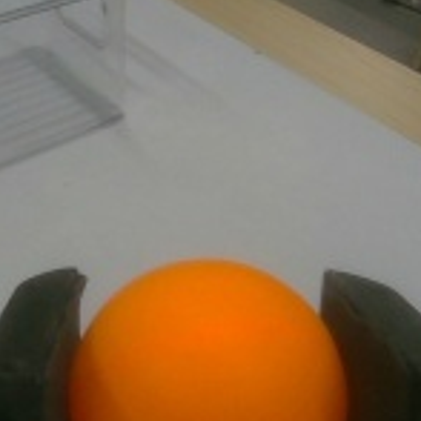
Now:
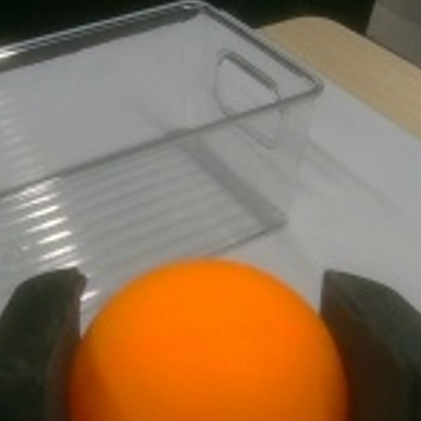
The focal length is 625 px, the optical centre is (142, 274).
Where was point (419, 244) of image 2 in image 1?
[240, 129]
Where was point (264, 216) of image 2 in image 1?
[103, 111]
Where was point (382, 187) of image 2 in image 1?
[213, 86]
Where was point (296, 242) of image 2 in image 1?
[131, 131]
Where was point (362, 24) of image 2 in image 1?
out of view
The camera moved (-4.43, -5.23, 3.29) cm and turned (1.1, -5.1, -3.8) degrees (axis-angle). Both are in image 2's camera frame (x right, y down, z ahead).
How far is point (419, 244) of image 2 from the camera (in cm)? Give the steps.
Match in image 1: (240, 129)
Lens distortion: small
Without the rotation = (240, 129) rotated by (-1.1, 5.1, 3.8) degrees = (307, 148)
Shift in x = 307 - 419 = -112 px
Pixels from centre = 307 - 142 = 165 px
Depth = (focal length * move right - pixels from centre * move ahead) / shift = (625 * (-4.43) - 165 * 3.29) / (-112) = (-2768.75 - 542.85) / (-112) = -3311.6 / (-112) = 29.6 cm
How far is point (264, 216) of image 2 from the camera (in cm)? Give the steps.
Match in image 1: (103, 111)
Lens distortion: small
Without the rotation = (103, 111) rotated by (-1.1, 5.1, 3.8) degrees = (169, 124)
Shift in x = 169 - 264 = -95 px
Pixels from centre = 169 - 142 = 27 px
Depth = (focal length * move right - pixels from centre * move ahead) / shift = (625 * (-4.43) - 27 * 3.29) / (-95) = (-2768.75 - 88.83) / (-95) = -2857.58 / (-95) = 30.1 cm
